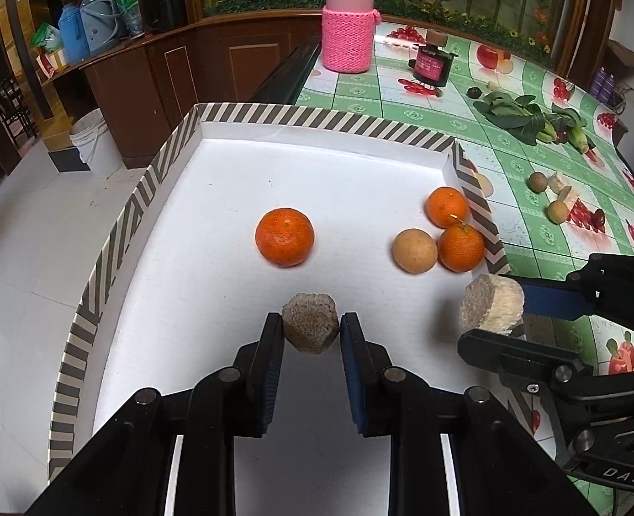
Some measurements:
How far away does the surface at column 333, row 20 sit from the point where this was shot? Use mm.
around 279 mm
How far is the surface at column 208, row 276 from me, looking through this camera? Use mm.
around 154 mm
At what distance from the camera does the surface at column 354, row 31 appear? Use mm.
around 289 mm
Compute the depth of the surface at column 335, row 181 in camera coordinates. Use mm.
around 204 mm
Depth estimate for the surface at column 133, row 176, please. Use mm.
around 1299 mm
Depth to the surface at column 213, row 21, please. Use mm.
around 811 mm
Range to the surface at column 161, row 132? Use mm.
around 1157 mm
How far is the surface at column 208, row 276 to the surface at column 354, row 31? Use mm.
around 362 mm
